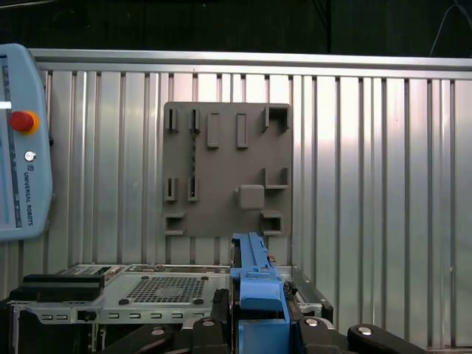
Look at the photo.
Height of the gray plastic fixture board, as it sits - 0.144 meters
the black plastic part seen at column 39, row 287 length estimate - 0.091 meters
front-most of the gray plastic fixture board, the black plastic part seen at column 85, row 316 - The black plastic part
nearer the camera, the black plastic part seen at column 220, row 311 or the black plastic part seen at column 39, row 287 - The black plastic part seen at column 220, row 311
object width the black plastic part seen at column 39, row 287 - 0.033 meters
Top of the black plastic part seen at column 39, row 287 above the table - 0.152 meters
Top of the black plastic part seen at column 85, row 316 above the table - 0.172 meters
